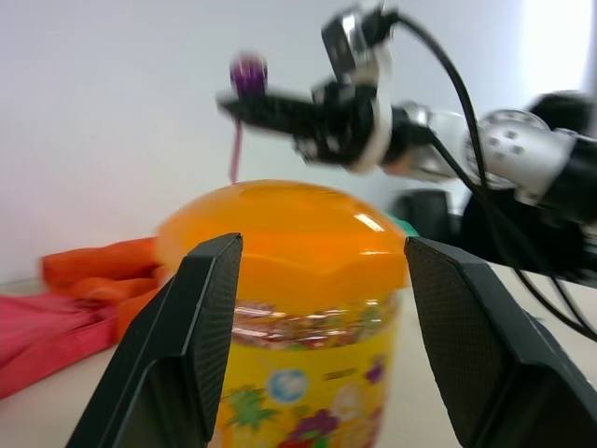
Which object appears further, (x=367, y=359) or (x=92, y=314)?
(x=92, y=314)

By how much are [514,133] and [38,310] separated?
48.7 cm

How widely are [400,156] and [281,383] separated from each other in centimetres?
19.3

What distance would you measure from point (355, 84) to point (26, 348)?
0.364 meters

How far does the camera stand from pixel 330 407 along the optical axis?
0.580 feet

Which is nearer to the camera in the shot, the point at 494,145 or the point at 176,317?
the point at 176,317

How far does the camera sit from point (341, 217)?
18.1cm

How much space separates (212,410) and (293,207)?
120 millimetres

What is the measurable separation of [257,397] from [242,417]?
1.3 centimetres

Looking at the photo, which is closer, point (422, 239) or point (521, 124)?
point (422, 239)

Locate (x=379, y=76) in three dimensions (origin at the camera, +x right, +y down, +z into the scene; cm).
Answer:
(5.7, -10.5, 25.7)

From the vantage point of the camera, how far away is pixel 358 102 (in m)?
0.252

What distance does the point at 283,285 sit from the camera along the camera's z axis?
0.163 m

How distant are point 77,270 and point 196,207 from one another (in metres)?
0.388

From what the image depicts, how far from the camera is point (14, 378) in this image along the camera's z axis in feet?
1.042

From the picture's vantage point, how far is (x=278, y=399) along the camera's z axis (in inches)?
6.73

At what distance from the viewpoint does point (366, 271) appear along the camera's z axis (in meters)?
0.168

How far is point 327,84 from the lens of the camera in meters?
0.266

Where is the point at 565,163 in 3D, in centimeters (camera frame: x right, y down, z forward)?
(19.4, -4.5, 26.2)

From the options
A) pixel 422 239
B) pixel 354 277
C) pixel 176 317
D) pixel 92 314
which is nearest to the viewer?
pixel 176 317

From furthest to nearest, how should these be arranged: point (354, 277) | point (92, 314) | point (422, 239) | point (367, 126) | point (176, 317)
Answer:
point (92, 314)
point (367, 126)
point (354, 277)
point (422, 239)
point (176, 317)

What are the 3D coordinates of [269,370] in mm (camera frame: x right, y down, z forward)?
(-13, 67, 169)

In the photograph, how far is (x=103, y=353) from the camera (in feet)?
1.272
